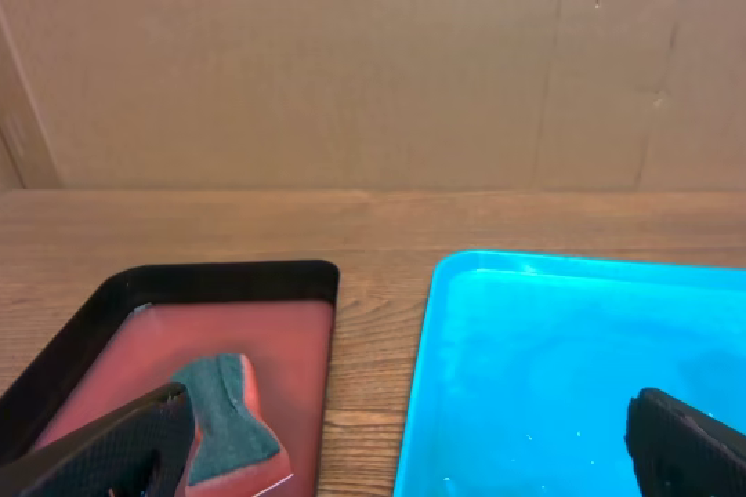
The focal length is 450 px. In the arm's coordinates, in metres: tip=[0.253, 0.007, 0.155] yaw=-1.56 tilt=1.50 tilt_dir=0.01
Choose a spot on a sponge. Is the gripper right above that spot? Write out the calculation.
Sponge: pixel (239, 454)
Spot straight below the gripper: below the image
Gap right in the image ~ -0.087 m
Gap up in the image ~ 0.083 m
Image right, in the arm's axes = (cos(yaw), sin(yaw)) = (cos(-1.56), sin(-1.56)) = (0.011, -1.000)
Image up, in the arm's axes = (-sin(yaw), cos(yaw)) = (1.000, 0.011)
Move = gap right * image right + gap up * image up = -0.087 * (0.011, -1.000) + 0.083 * (1.000, 0.011) = (0.082, 0.088) m
Goal = tip + move = (0.253, 0.007) + (0.082, 0.088) = (0.335, 0.095) m
Distance to move = sqrt(0.082**2 + 0.088**2) = 0.120 m
Lined up (within 0.02 m)? 0.120 >= 0.02, so no
